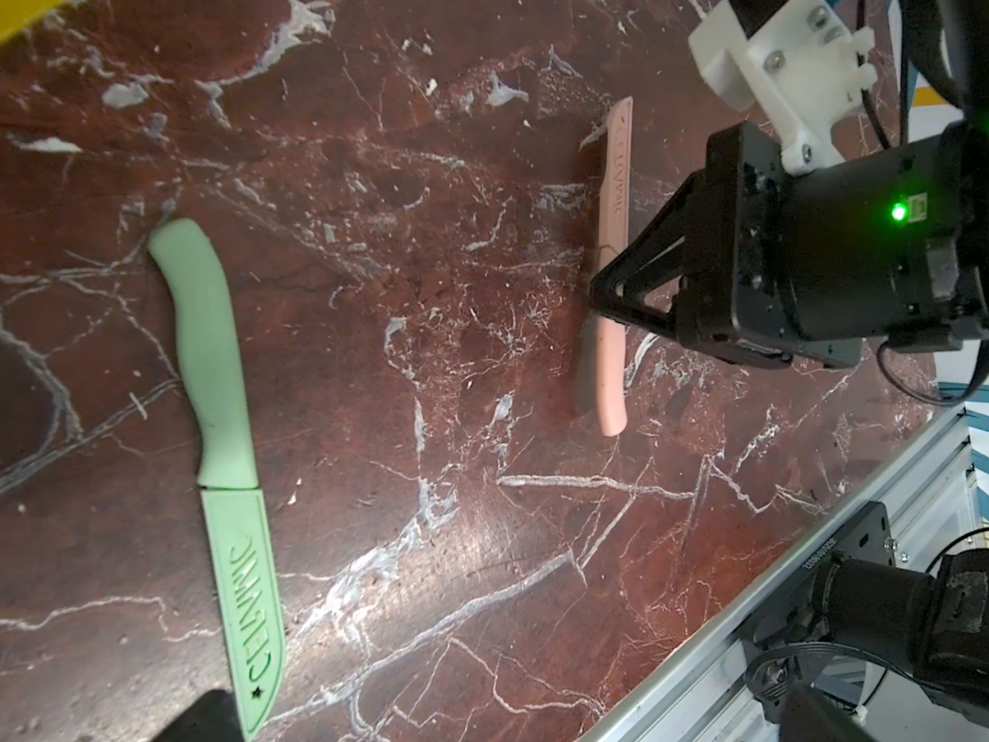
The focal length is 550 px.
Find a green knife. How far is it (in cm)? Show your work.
Pixel: (182, 250)
Edge pixels: (179, 220), (272, 704)
Size in the image = √((272 − 179)² + (704 − 220)²) = 493 px
True size ≈ 16.3 cm
Distance from the camera = focal length × true size ÷ size in the image = 550 × 16.3 ÷ 493 = 18.2 cm
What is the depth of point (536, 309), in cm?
27.7
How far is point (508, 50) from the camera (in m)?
0.27
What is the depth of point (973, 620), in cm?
31.7
